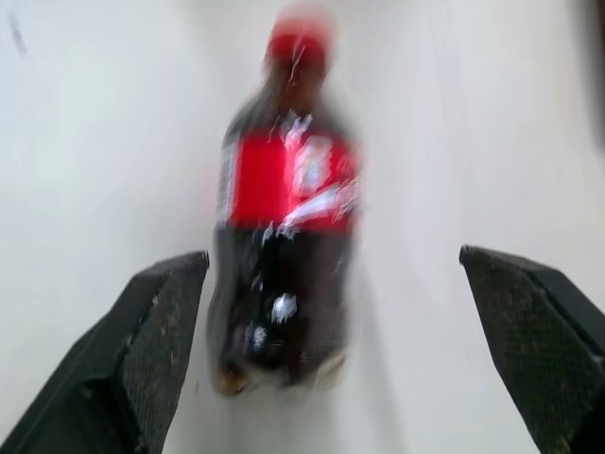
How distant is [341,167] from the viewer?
0.496 feet

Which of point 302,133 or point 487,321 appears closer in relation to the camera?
point 487,321

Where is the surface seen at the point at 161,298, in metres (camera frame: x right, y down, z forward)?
(-0.027, 0.014, 0.072)

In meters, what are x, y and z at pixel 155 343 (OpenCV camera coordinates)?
(-0.027, 0.022, 0.069)

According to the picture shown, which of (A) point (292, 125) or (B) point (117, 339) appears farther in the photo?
(A) point (292, 125)

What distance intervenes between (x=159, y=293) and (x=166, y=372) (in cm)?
1.6

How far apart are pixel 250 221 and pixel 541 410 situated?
0.336 feet

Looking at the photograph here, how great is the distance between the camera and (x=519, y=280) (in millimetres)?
76

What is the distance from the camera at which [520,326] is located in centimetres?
7.7

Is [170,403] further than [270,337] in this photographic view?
No

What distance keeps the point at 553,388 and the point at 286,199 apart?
0.320 feet

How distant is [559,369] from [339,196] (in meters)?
0.10

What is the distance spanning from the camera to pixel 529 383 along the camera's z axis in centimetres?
7.4

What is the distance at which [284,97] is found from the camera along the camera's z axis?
0.15 metres

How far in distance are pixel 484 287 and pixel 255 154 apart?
0.302 feet

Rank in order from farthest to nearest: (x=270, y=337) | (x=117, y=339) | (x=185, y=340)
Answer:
(x=270, y=337)
(x=185, y=340)
(x=117, y=339)

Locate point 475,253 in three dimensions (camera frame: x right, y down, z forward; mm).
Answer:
(45, 7, 96)

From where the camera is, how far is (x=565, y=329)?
63 millimetres

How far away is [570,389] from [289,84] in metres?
0.14

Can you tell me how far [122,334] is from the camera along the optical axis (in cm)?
6.3

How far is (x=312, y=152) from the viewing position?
0.14 meters

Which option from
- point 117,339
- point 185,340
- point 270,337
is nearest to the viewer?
point 117,339

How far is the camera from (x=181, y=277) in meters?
0.08
